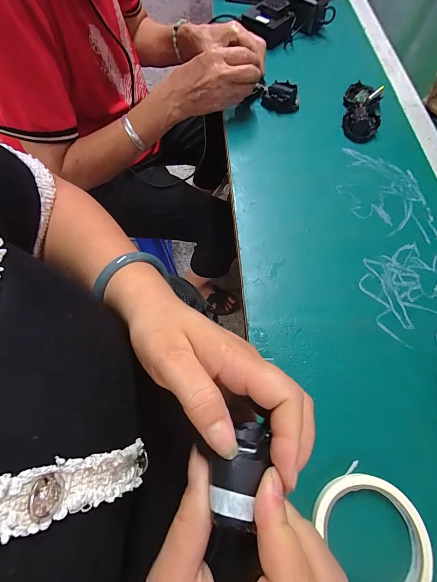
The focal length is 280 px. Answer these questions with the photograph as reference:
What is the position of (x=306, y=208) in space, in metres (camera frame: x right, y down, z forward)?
(0.118, -0.112, 0.379)

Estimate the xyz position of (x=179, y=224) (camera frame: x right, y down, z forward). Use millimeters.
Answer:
(-94, -158, 671)

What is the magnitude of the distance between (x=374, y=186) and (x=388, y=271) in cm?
13.2

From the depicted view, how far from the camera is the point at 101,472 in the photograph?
5.59 inches

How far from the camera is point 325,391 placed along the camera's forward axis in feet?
0.945

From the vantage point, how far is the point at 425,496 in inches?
9.99

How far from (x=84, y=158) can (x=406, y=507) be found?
580 mm

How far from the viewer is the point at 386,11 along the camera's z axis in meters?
0.846

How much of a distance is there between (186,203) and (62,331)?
1.664ft

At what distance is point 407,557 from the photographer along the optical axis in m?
0.230

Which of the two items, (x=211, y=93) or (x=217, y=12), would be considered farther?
(x=217, y=12)

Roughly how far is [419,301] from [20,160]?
16.92 inches

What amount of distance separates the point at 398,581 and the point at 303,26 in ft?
2.513

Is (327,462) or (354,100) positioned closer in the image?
(327,462)

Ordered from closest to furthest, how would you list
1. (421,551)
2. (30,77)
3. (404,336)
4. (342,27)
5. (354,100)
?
(421,551), (404,336), (30,77), (354,100), (342,27)

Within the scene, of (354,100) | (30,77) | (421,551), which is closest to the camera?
(421,551)

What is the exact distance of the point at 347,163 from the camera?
409 millimetres

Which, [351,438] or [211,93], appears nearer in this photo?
[351,438]

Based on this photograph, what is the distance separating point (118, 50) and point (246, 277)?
1.593 feet

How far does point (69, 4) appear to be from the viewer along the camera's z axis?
400mm

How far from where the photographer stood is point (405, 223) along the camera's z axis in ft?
1.204

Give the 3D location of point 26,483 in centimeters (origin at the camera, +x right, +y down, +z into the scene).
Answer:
(-8.2, 8.2, 11.9)

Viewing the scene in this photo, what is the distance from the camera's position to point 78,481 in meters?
0.134
